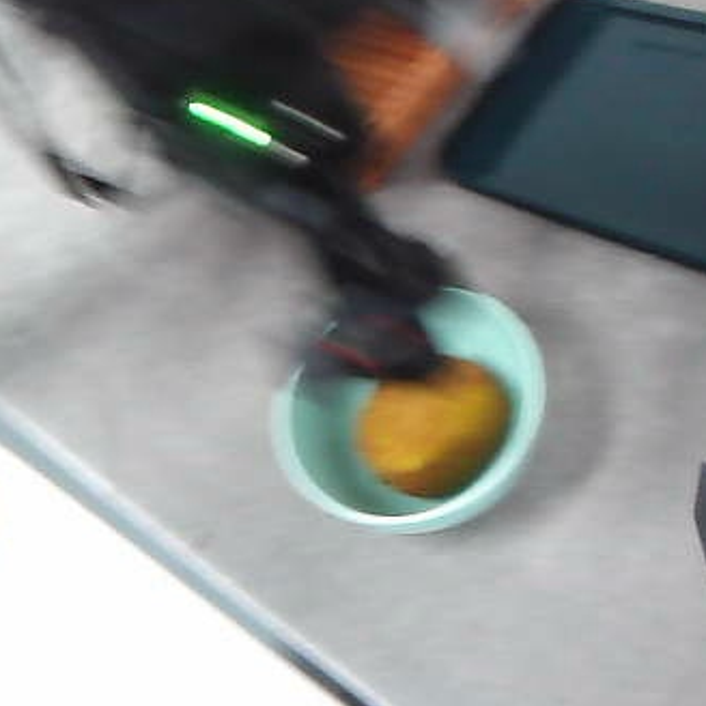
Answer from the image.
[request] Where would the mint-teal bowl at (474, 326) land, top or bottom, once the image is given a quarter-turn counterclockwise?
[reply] Top.
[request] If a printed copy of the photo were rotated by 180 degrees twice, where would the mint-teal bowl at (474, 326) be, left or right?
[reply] Right.
